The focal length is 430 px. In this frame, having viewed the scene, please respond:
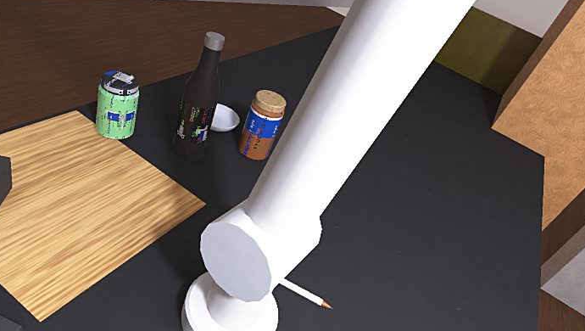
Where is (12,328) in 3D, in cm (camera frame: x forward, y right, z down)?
(42.6, -29.0, 16.8)

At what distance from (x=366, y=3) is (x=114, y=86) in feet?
1.73

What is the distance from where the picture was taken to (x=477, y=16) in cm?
171.9

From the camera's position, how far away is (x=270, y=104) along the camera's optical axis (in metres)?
0.77

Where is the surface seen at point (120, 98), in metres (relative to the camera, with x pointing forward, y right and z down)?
(0.699, -0.288, -0.113)

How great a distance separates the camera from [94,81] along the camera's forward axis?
85.28 inches

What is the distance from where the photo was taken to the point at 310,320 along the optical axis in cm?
59.5

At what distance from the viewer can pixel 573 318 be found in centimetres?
198.7

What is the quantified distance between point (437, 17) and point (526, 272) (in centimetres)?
76.0

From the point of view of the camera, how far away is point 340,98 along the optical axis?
315 mm

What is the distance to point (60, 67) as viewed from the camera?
2.16 meters

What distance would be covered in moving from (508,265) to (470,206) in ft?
0.55

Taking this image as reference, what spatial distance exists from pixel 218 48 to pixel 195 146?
0.605 ft

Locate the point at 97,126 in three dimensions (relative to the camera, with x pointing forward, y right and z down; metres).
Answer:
(0.737, -0.345, -0.068)

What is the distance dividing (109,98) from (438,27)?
1.890ft

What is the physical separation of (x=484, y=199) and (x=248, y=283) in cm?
79.9

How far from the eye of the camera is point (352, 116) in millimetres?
319

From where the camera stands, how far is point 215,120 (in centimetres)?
90.6
